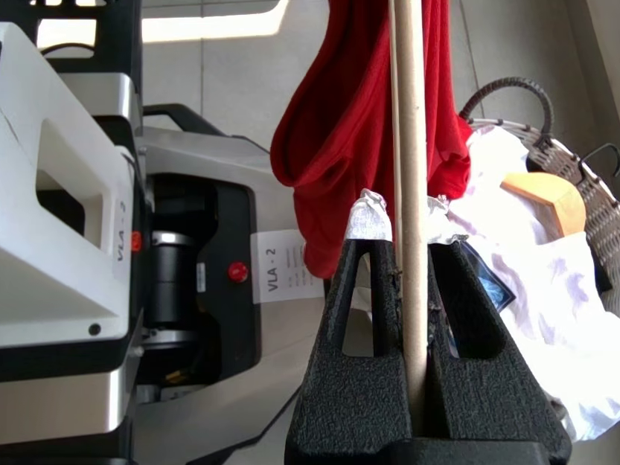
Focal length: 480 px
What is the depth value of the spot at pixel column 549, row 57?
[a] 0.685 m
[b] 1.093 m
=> b
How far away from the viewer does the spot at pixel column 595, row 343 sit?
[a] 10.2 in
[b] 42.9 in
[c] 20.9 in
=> c
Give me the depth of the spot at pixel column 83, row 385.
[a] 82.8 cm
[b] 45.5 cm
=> b
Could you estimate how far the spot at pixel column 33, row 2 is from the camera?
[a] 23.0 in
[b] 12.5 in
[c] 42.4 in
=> a
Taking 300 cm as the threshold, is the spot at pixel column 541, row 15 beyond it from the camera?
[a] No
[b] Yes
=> a
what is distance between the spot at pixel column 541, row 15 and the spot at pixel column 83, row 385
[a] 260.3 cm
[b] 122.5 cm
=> b
